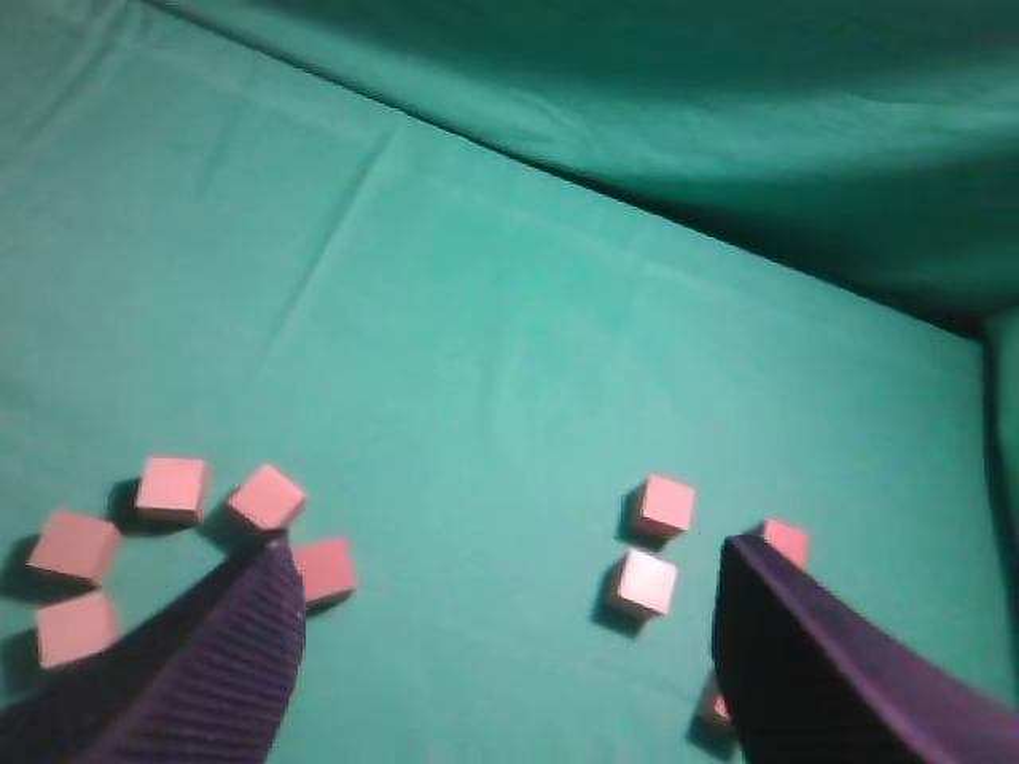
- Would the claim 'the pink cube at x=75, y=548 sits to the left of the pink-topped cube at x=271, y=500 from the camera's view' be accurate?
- yes
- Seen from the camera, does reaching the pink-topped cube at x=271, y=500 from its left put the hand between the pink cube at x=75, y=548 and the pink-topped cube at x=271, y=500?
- yes
